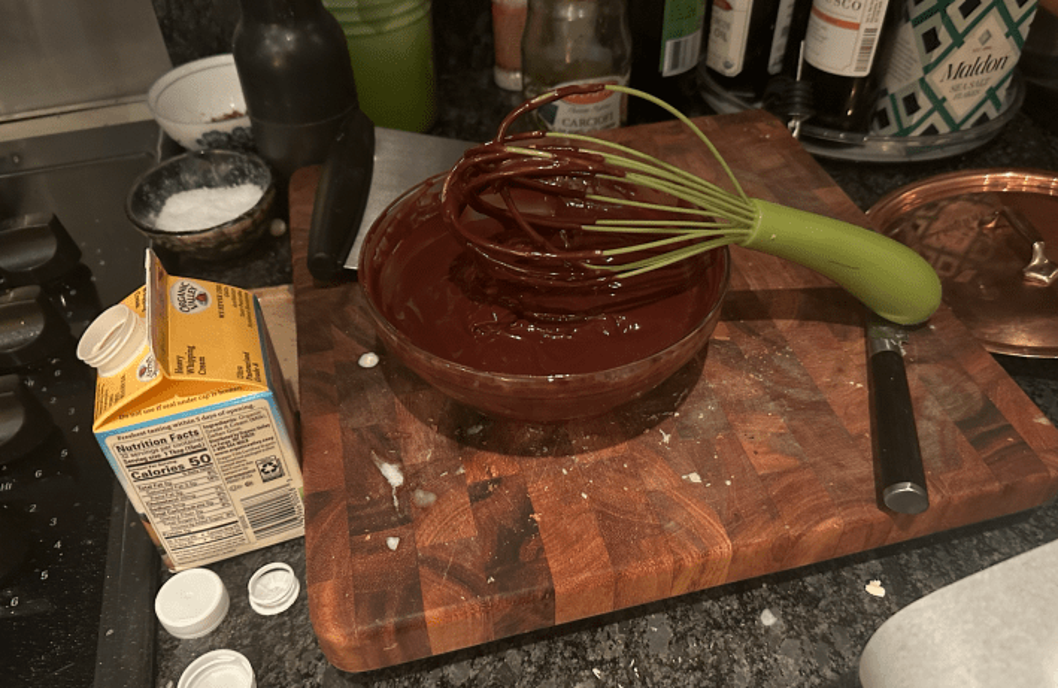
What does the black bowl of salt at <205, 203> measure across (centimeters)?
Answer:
9.2 cm
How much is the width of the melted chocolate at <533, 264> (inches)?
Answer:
6.4 in
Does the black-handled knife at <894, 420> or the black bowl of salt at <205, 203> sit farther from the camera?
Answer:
the black bowl of salt
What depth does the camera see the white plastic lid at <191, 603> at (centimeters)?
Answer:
45.7 cm
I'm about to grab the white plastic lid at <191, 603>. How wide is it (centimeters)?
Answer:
3.3 cm
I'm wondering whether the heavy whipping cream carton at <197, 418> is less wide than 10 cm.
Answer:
yes
